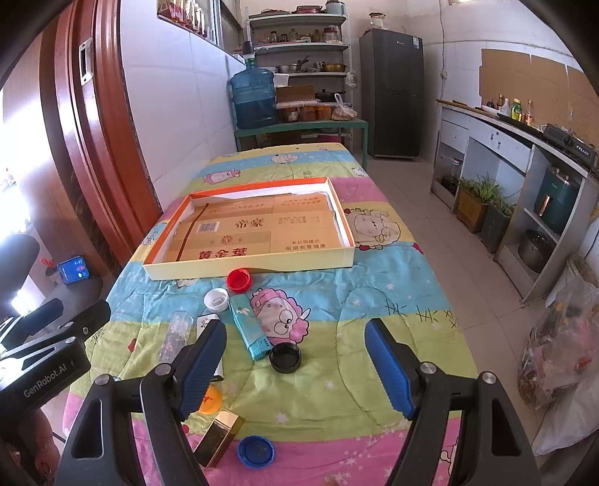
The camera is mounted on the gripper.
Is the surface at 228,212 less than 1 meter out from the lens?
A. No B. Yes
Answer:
B.
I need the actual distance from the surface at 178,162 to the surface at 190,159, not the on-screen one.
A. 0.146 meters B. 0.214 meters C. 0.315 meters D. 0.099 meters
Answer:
D.
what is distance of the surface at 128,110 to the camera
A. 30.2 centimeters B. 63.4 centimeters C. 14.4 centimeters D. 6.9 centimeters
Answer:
A.
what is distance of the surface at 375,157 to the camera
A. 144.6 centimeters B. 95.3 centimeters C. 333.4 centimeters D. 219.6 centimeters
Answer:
D.
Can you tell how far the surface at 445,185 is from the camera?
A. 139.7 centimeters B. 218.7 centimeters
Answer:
A.
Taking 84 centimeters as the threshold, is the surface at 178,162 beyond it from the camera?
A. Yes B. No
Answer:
B.
